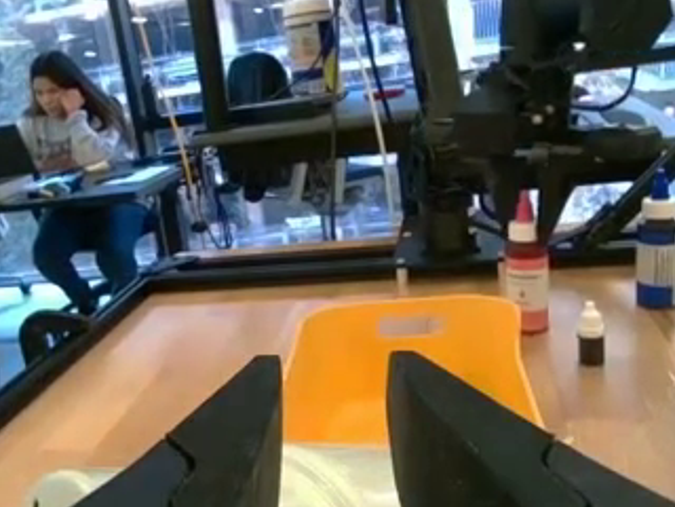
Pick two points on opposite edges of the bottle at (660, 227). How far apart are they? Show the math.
Physical size ≈ 13.2 cm
Opposite edges: (660, 170), (660, 307)
Apparent size = 307 - 170 = 137 px
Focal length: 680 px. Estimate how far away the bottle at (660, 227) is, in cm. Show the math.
Depth = focal length · physical size / apparent size = 680 · 13.2 / 137 = 65.5 cm
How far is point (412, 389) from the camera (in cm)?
9.0
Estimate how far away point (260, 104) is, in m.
1.341
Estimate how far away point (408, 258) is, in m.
0.831
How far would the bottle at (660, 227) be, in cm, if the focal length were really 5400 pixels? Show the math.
Depth = focal length · physical size / apparent size = 5400 · 13.2 / 137 = 520.3 cm
